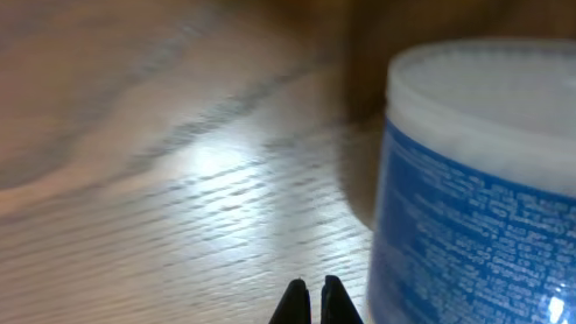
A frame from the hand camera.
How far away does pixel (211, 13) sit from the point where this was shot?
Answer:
10.7 centimetres
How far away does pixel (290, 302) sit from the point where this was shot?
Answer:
7.7 centimetres
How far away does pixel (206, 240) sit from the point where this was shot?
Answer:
14.8 centimetres
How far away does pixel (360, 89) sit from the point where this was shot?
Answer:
11.7 centimetres
